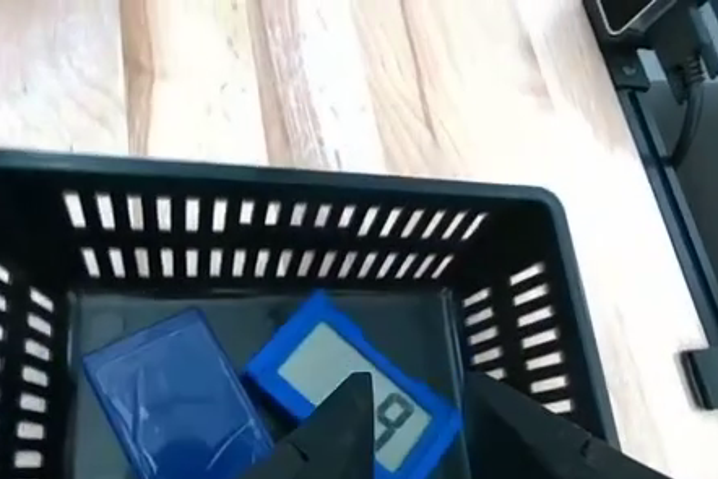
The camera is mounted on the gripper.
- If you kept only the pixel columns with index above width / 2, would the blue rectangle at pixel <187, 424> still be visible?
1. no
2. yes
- 1
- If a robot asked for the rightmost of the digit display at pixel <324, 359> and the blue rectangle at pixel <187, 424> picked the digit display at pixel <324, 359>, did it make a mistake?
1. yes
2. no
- 2
